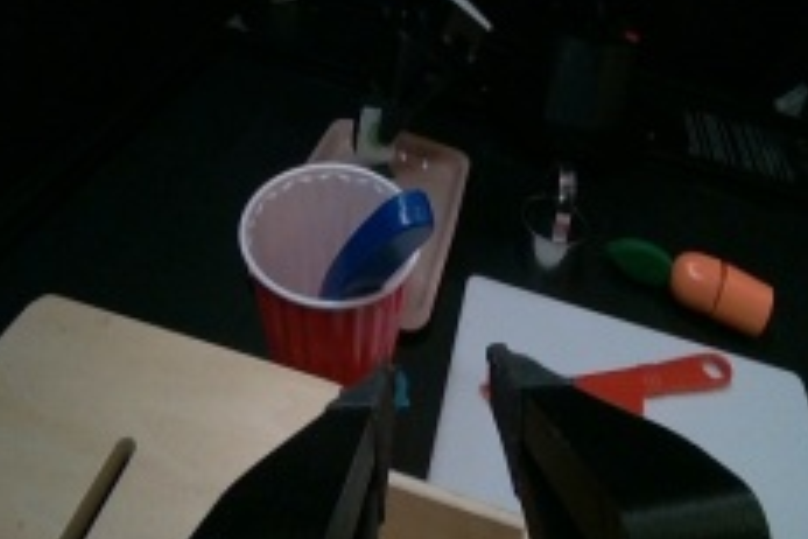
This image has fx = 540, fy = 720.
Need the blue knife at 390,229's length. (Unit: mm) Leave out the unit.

63

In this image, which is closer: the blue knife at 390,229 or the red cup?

blue knife

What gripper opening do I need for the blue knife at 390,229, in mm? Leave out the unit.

22

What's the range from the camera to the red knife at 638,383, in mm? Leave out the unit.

363

